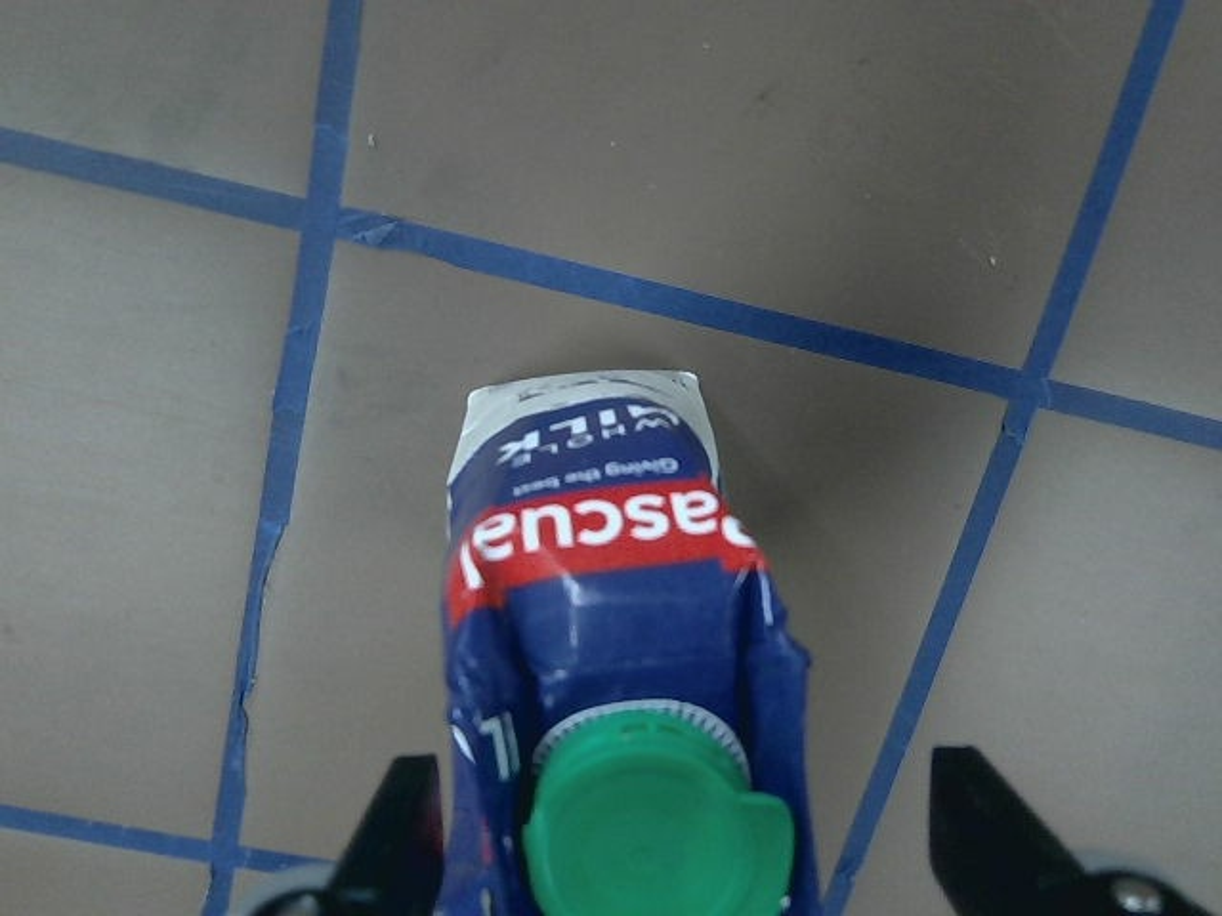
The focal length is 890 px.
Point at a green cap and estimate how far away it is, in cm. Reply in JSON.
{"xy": [652, 825], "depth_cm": 11.1}
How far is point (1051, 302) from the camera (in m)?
0.28
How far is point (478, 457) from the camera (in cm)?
17.3
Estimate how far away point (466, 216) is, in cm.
26.7
